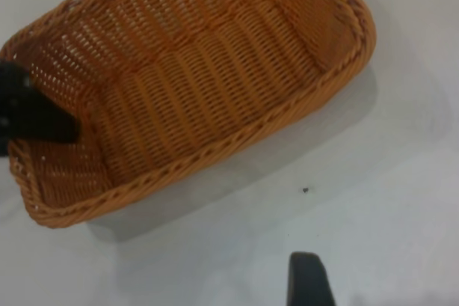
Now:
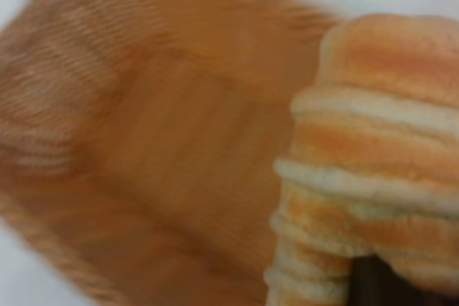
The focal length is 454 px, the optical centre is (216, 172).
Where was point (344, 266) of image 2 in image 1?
moved
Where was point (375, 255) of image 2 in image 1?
moved
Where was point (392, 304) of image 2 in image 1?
on the gripper
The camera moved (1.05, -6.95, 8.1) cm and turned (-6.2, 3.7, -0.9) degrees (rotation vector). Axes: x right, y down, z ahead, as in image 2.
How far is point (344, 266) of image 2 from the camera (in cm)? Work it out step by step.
In image 1: it moved, so can't triangulate
Depth ≈ 9.7 cm
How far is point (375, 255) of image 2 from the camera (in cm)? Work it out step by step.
In image 1: it moved, so can't triangulate
Depth ≈ 9.4 cm
